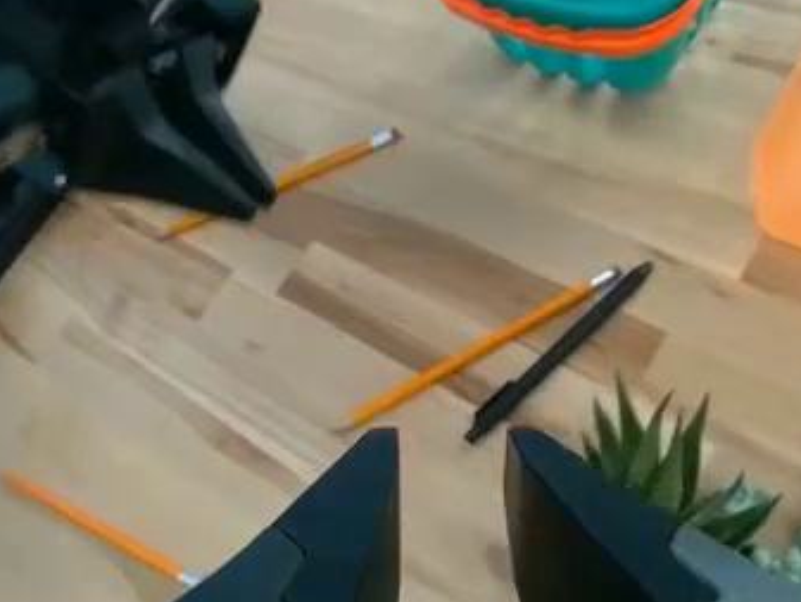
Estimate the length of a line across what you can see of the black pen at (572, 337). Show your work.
Real span ≈ 14.4 cm
Edges: (465, 437), (652, 264)
Span in the image = sqrt((652 - 465)^2 + (437 - 264)^2) = 255 px
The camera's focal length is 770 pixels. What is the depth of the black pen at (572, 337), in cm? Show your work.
Depth = focal length * real span / span in the image = 770 * 14.4 / 255 = 43.5 cm
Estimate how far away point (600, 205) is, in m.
0.464
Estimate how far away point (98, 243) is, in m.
0.577
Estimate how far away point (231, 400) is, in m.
0.491
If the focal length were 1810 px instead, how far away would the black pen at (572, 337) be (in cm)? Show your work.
Depth = focal length * real span / span in the image = 1810 * 14.4 / 255 = 102.2 cm
